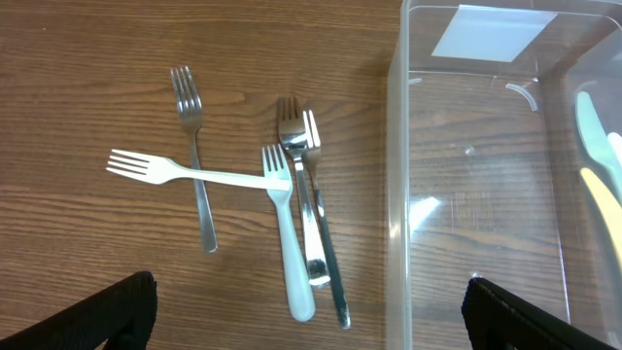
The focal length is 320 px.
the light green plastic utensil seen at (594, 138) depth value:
31.3 cm
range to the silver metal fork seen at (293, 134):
30.8 cm
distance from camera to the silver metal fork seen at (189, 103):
32.6 cm
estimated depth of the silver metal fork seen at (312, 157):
31.0 cm
